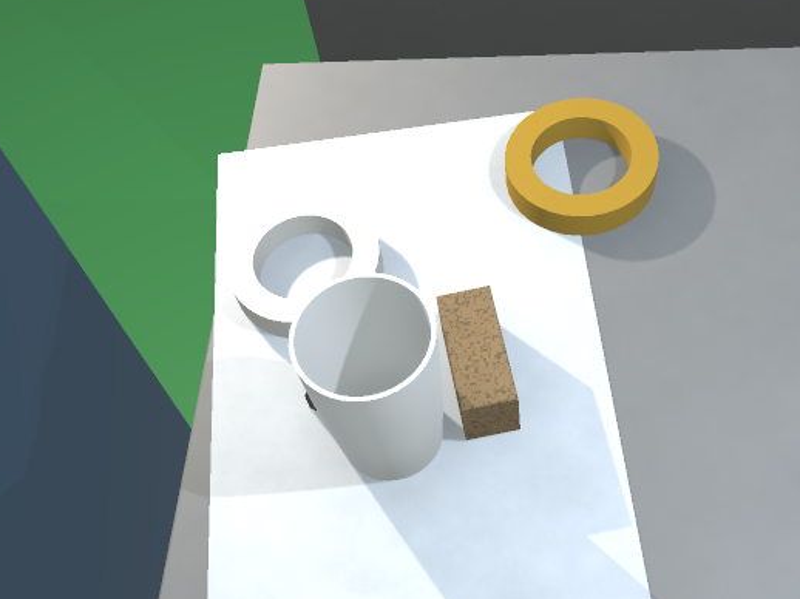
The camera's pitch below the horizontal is 57°.
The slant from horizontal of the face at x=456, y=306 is 0°.
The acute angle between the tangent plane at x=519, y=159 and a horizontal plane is 0°.
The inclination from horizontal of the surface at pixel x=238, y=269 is 0°.
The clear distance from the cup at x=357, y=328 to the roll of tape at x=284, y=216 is 5.7 cm.
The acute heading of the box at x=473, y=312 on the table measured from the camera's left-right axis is 81°.
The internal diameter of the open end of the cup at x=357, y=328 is 8.2 cm.
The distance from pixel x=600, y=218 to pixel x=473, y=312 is 13.5 cm.
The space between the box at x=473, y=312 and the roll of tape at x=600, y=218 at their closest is 8.9 cm.
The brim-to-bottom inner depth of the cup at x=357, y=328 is 12.9 cm.
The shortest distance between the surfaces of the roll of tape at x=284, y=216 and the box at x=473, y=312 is 5.9 cm.
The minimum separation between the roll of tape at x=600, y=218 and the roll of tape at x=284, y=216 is 10.9 cm.
